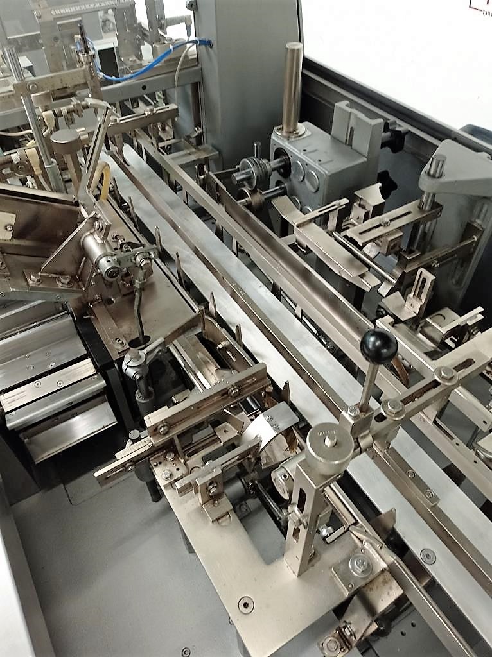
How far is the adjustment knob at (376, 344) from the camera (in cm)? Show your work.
Edge pixels: (359, 347), (398, 347)
Physical span ≈ 3.4 cm
Apparent span = 398 - 359 = 39 px
Focal length ≈ 530 px
Depth = focal length · physical span / apparent span = 530 · 3.4 / 39 = 46.2 cm
